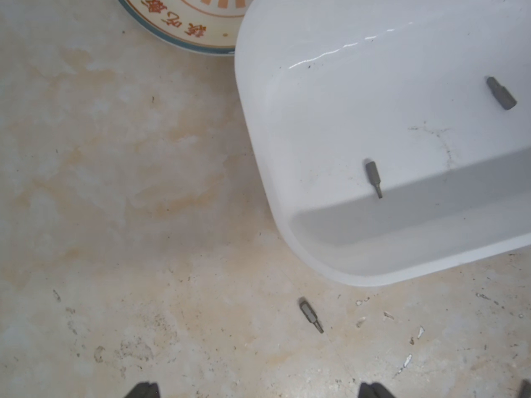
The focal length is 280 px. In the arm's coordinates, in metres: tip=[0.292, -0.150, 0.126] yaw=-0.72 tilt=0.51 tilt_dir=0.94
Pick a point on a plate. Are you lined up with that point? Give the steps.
Plate: pixel (188, 1)
Going straight down, the gripper lands at: (255, 304)
Error right in the image ~ -0.049 m
Error up in the image ~ 0.212 m
Image right, in the arm's axes = (cos(yaw), sin(yaw)) = (cos(-0.72), sin(-0.72)) = (0.752, -0.659)
Image up, in the arm's axes = (-sin(yaw), cos(yaw)) = (0.659, 0.752)
Move = error right * image right + error up * image up = -0.049 * (0.752, -0.659) + 0.212 * (0.659, 0.752) = (0.103, 0.192) m
New position = tip + move = (0.292, -0.150) + (0.103, 0.192) = (0.395, 0.042) m
Length of the move = sqrt(0.103**2 + 0.192**2) = 0.218 m
Lined up (within 0.02 m)? 0.218 >= 0.02, so no
